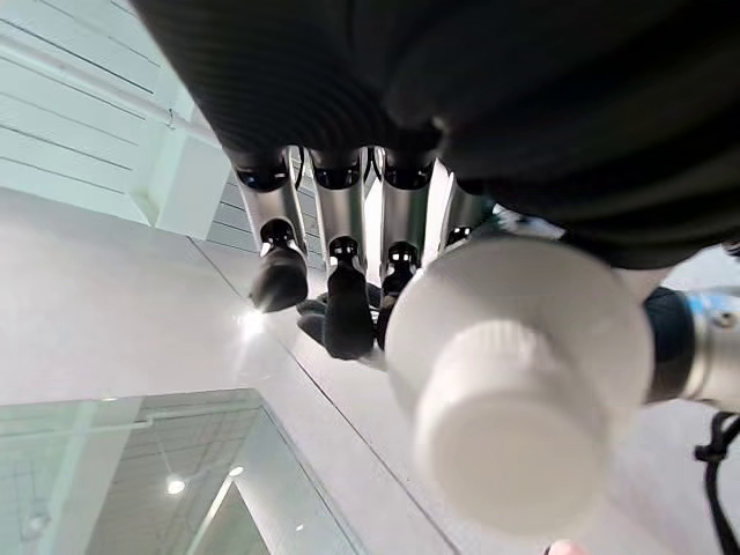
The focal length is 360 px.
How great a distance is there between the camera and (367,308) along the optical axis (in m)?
0.13

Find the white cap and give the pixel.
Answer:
(520,393)

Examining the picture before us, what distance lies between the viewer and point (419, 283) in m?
0.11

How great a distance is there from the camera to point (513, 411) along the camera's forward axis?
8.8 centimetres

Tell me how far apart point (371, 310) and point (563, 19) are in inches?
4.23

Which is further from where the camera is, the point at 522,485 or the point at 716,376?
the point at 716,376

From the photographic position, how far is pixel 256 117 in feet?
0.24

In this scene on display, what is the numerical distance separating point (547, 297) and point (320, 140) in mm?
73

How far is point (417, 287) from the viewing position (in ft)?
0.37

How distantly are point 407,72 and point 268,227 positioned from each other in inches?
3.18

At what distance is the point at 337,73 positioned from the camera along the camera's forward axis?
0.200 feet

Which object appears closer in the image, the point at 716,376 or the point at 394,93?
the point at 394,93

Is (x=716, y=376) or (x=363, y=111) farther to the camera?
(x=716, y=376)

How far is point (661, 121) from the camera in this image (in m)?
0.05

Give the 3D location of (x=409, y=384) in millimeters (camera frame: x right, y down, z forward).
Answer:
(11, 26, 113)

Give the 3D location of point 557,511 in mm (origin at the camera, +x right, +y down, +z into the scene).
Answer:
(49, 57, 97)

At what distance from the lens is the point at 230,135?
0.08m

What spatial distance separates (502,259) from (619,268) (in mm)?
29
